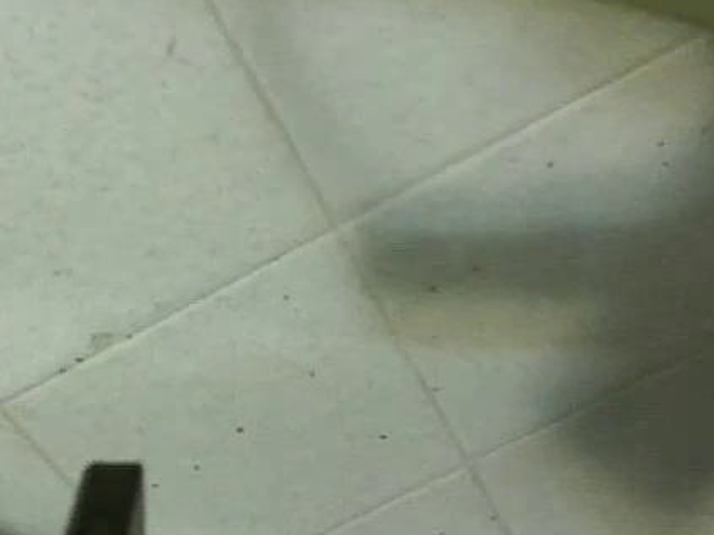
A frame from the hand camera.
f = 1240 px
Operator: What distance is the spot at pixel (14, 46) from the camera at? Roughly is fine.
Robot: Around 29 centimeters
Operator: What depth would a depth sensor at the camera report for the spot at pixel (178, 264)? Roughly is fine.
Robot: Around 33 centimeters
Operator: How far away from the viewer does the spot at pixel (218, 532) sit? Roughly is fine.
Robot: Around 40 centimeters
Operator: Of the spot at pixel (98, 32) and the spot at pixel (610, 289), which has the smaller depth?
Robot: The spot at pixel (98, 32)
Operator: How far are the spot at pixel (218, 532) and the spot at pixel (306, 507) from each other? Roughly is fine.
Robot: Around 3 centimeters
Operator: Please give distance of the spot at pixel (98, 32) from the spot at pixel (363, 345). Roughly is fine.
Robot: Around 13 centimeters
